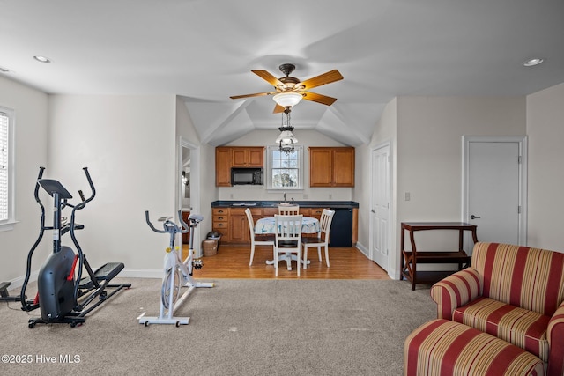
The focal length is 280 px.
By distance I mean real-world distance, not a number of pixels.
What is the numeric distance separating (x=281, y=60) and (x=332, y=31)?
2.23 feet

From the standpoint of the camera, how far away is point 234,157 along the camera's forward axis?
6.36 metres

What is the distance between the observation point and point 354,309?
2.95 m

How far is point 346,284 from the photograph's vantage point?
369 cm

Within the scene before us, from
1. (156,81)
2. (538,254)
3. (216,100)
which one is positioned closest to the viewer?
(538,254)

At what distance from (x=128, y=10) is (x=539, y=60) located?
12.1 ft

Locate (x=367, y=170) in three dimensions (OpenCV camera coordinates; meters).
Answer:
(1.63, -0.34, 5.38)

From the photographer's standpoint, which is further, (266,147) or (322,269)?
(266,147)

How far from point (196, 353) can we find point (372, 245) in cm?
368

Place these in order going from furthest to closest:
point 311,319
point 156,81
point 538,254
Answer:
point 156,81, point 311,319, point 538,254

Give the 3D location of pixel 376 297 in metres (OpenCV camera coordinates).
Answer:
(1.11, 1.28, 3.29)

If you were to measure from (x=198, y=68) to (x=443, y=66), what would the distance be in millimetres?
2587

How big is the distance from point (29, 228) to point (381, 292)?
14.9ft

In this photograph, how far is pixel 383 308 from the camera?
2977 millimetres

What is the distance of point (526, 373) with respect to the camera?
141 cm

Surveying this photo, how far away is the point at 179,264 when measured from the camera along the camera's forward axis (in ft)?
9.35

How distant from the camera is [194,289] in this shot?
137 inches

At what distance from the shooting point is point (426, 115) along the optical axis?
3906 mm

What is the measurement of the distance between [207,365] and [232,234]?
410cm

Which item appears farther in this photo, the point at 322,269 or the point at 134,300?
the point at 322,269

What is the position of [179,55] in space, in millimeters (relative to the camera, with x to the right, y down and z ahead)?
(-989, -1282, 2705)

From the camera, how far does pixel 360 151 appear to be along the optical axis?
589 cm

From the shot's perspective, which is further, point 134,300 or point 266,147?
point 266,147
